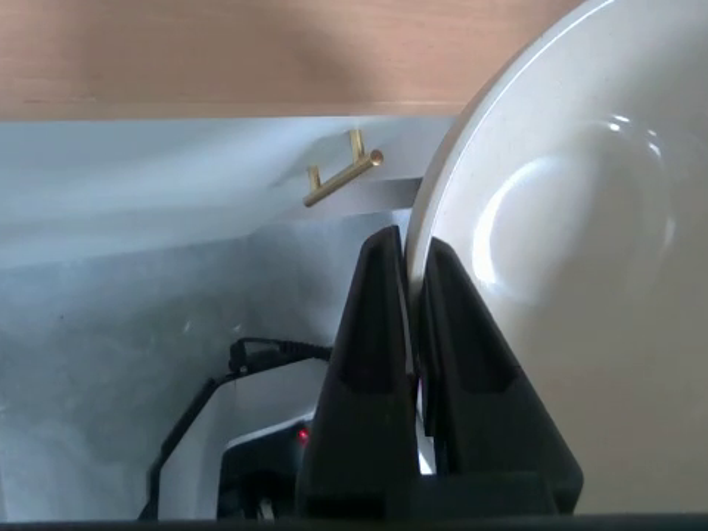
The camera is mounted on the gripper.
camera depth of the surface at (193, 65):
17.1 cm
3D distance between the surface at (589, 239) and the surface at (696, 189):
3.8 cm
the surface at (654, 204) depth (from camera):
16.0 cm
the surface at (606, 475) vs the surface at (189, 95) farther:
The surface at (189, 95)
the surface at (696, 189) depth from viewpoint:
15.5 cm
